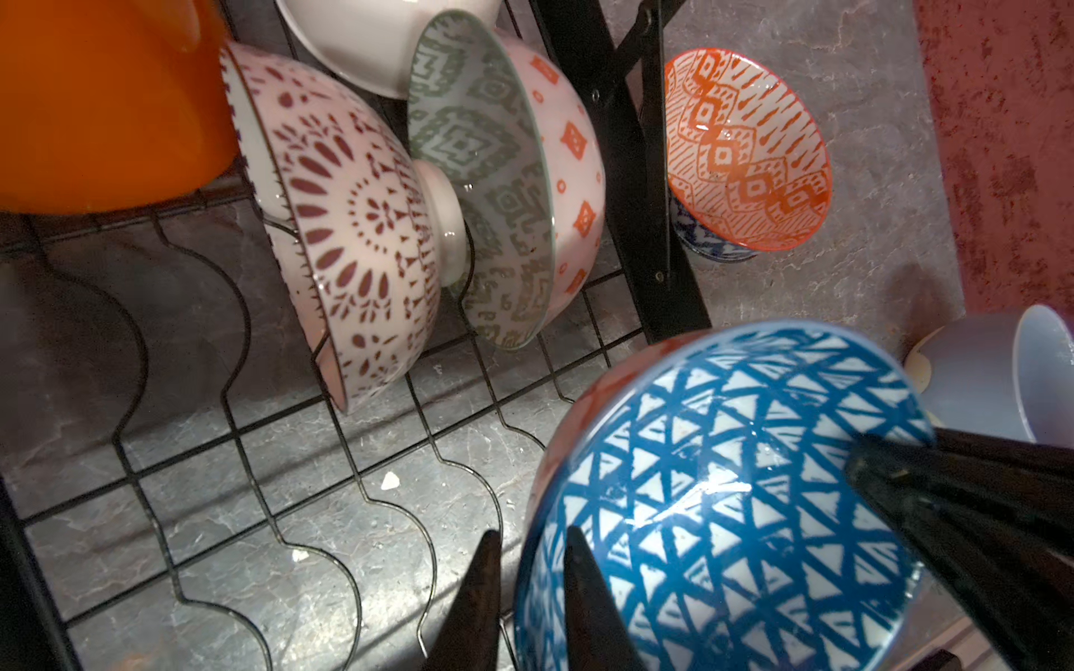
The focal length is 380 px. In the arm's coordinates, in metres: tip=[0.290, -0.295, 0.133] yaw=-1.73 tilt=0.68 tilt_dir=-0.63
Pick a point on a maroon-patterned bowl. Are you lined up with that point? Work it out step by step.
Maroon-patterned bowl: at (348, 232)
Going straight down, the gripper lands at: (529, 551)
Offset right in the image ≈ -0.044 m
Offset up in the image ≈ 0.074 m
Image right, in the arm's axes = (cos(yaw), sin(yaw)) = (cos(-1.73), sin(-1.73)) = (-0.159, -0.987)
Image up, in the arm's axes = (-sin(yaw), cos(yaw)) = (0.987, -0.159)
Move = offset right × image right + offset up × image up = -0.044 × (-0.159, -0.987) + 0.074 × (0.987, -0.159) = (0.080, 0.032) m
Goal = tip + move = (0.290, -0.295) + (0.080, 0.032) = (0.370, -0.263) m
Distance to move = √(0.080² + 0.032²) = 0.086 m
Lined up (within 0.02 m)? 0.086 ≥ 0.02, so no
